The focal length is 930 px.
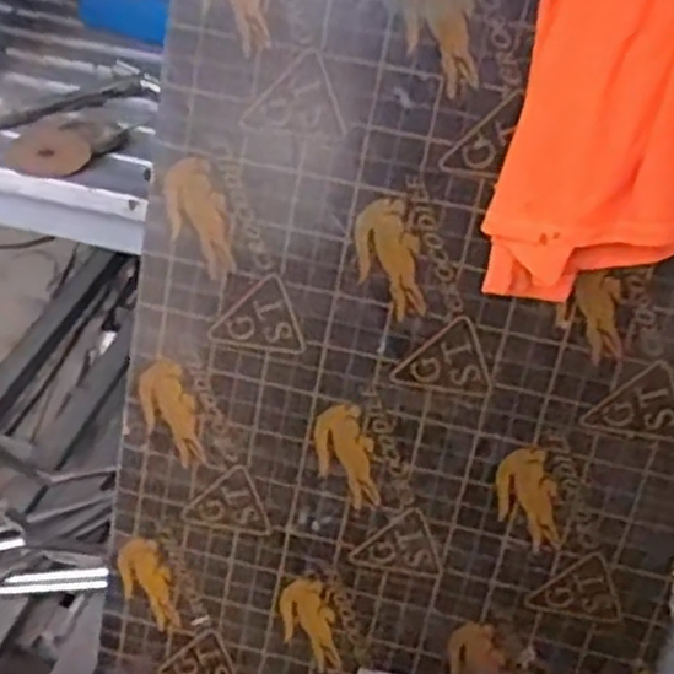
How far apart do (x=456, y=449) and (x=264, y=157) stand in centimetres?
31.9

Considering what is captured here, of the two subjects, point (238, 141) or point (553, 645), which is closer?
point (238, 141)

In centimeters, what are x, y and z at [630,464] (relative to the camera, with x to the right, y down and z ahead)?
(26.2, 11.3, 85.6)

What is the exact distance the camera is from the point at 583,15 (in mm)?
683

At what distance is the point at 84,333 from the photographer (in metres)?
1.993

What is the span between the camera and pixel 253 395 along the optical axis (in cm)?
87.9

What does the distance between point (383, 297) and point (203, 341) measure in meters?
0.175

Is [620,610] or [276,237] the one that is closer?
[276,237]

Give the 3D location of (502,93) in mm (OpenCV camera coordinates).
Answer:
(132, -197, 751)

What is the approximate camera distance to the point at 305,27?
2.465ft

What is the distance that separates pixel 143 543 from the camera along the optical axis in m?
0.958

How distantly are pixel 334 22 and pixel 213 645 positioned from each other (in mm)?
642

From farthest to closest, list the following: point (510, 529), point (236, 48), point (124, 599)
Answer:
point (124, 599) → point (510, 529) → point (236, 48)

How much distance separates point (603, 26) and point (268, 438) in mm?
468

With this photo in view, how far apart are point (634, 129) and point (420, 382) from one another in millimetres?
288

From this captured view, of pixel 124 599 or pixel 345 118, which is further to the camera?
pixel 124 599

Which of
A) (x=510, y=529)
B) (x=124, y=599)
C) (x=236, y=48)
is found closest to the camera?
(x=236, y=48)

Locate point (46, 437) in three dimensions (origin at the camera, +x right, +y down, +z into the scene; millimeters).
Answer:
(-585, 199, 1848)

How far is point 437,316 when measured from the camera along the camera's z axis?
0.830 meters

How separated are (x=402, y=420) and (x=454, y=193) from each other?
0.713 feet

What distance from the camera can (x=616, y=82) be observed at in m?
0.682

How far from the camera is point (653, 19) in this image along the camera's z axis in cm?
66.1

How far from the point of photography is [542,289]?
30.69 inches
